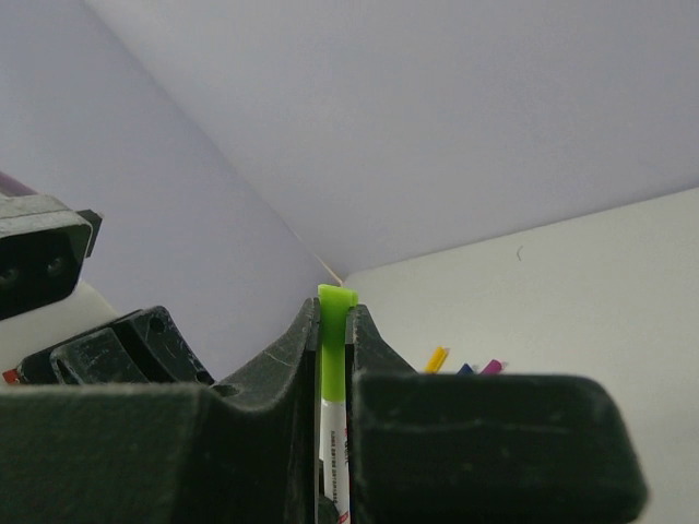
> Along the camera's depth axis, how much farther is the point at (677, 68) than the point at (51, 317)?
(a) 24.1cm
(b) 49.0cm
(a)
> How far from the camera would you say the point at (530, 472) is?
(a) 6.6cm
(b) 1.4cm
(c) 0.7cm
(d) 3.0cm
(d)
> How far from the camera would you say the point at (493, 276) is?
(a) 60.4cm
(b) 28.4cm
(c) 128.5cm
(a)
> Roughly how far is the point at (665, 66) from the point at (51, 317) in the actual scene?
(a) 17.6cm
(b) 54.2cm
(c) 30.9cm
(b)
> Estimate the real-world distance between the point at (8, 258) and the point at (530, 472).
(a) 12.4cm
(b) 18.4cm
(b)
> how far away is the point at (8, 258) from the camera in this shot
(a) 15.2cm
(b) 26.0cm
(a)
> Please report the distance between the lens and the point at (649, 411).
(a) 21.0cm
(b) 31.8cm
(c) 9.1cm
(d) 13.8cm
(b)
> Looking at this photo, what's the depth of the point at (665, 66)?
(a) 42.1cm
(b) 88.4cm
(a)
